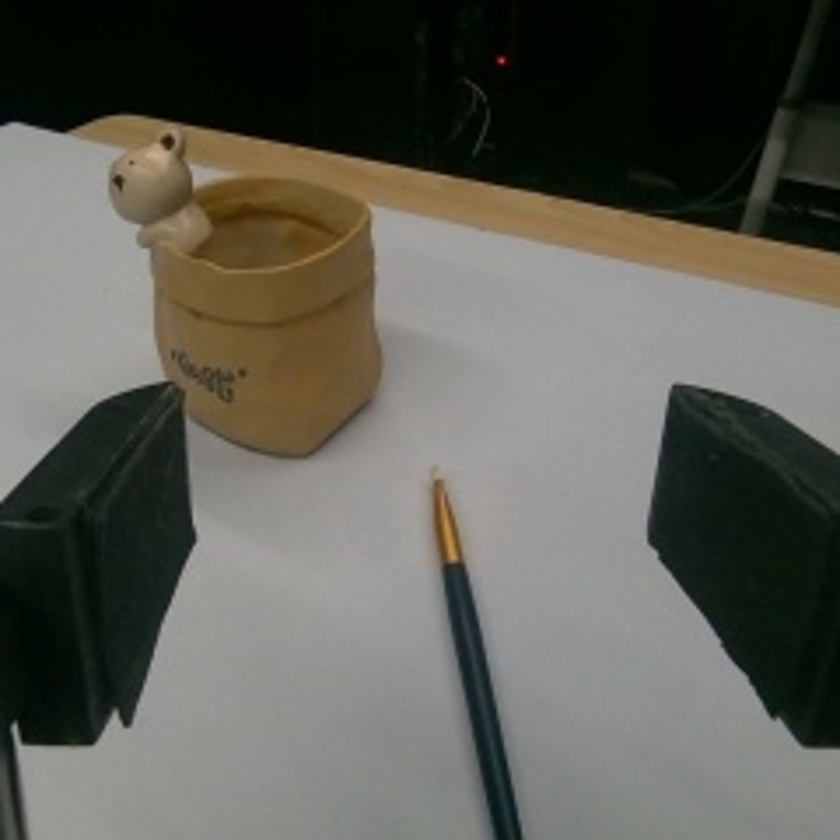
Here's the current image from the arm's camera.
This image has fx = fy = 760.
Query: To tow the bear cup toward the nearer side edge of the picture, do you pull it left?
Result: yes
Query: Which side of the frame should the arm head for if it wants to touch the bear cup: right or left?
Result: left
